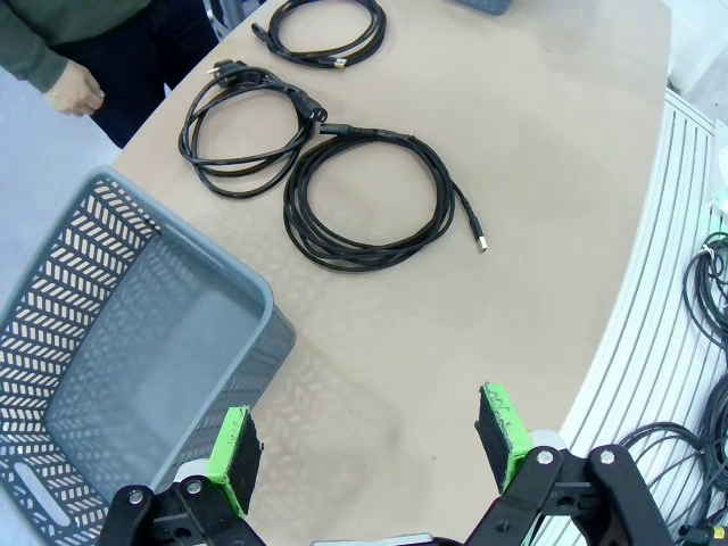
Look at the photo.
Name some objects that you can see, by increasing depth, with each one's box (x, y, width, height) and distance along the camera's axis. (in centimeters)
1. gray plastic basket: [0, 169, 295, 377], 38.2 cm
2. coiled black cable: [283, 124, 204, 148], 39.2 cm
3. coiled black cable: [179, 60, 149, 139], 45.0 cm
4. coiled black cable: [251, 0, 136, 69], 46.2 cm
5. coiled black cable: [682, 232, 46, 118], 49.4 cm

